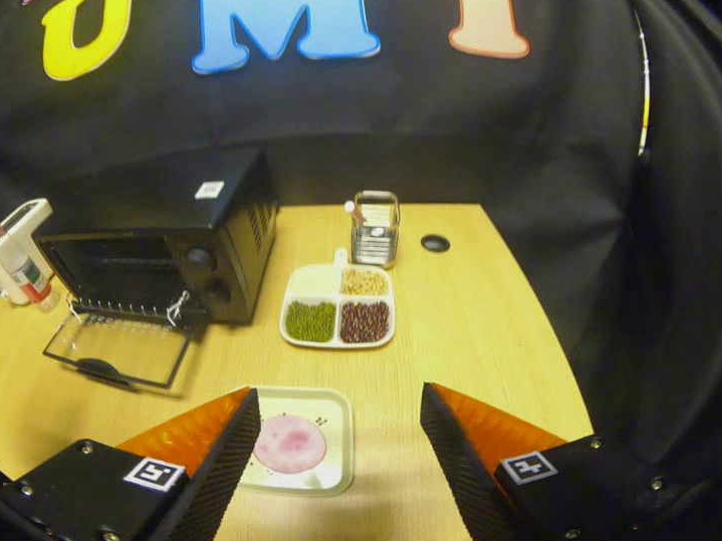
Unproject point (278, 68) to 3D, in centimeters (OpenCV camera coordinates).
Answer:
(-12.8, -37.7, 42.1)

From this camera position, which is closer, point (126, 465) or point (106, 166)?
point (126, 465)

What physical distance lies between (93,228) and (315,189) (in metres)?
0.408

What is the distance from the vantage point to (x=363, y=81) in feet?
1.474

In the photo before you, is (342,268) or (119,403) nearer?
(119,403)

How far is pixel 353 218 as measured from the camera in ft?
1.690

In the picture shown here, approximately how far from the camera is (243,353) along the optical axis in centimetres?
39.8

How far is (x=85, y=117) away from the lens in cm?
40.5

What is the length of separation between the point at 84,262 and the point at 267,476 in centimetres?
43.8

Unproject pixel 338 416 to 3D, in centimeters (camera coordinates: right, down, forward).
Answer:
(-2.2, 18.7, 33.1)

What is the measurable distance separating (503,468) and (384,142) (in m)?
0.565

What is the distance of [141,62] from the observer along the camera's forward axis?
0.358 m

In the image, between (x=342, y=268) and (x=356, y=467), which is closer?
(x=356, y=467)

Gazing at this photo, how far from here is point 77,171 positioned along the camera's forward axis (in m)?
0.494

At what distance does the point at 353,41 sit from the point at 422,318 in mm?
501

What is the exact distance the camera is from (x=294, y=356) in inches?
15.63

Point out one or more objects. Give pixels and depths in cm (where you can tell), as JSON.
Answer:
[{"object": "counter", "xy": [473, 311], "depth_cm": 45.2}, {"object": "electric oven", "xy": [162, 235], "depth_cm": 29.9}, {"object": "square white plate", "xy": [332, 471], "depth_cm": 27.5}, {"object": "food", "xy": [290, 443], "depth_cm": 29.5}, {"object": "small wire holder", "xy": [376, 228]}]

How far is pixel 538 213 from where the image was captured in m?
0.606
